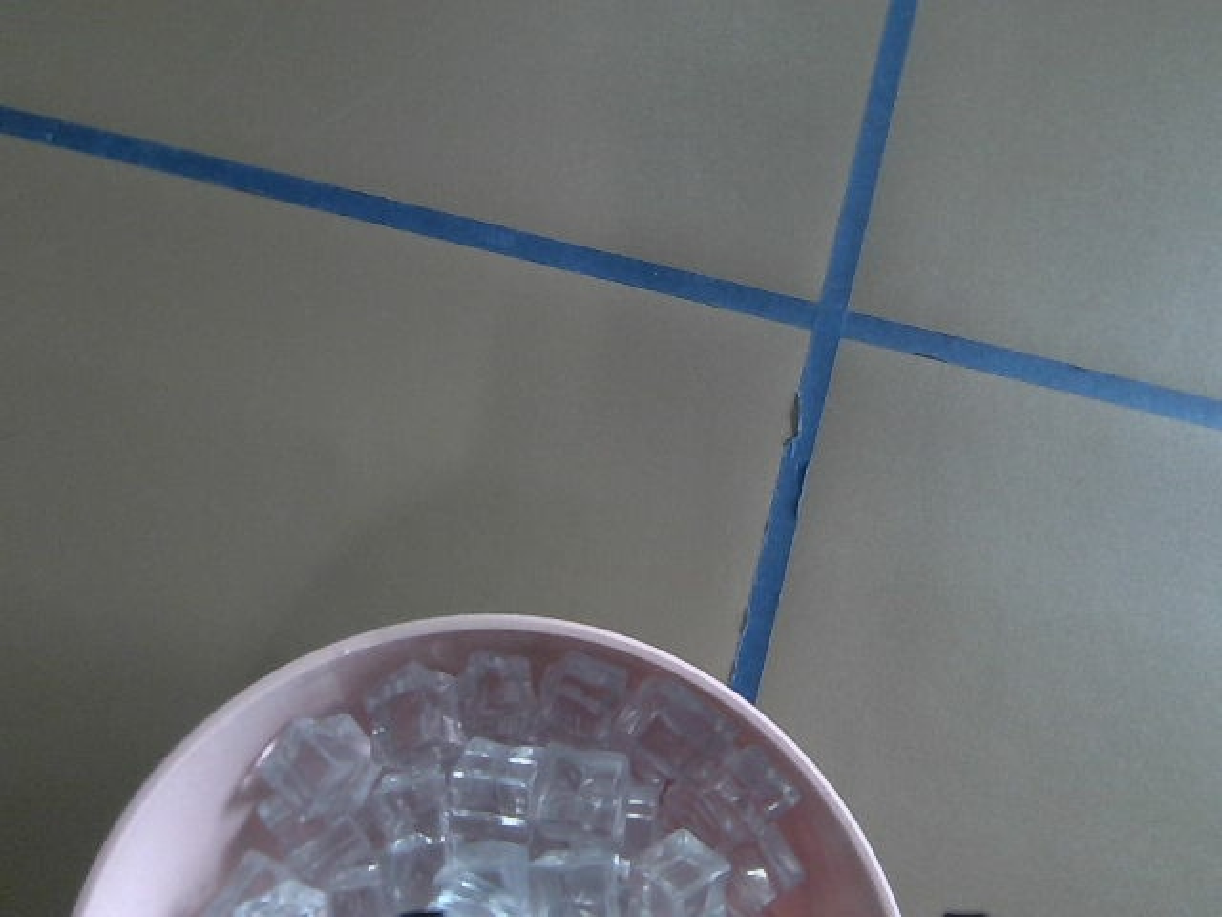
1. How wide is the ice @ (413,705), for grasping purposes?
Close to 24 mm.
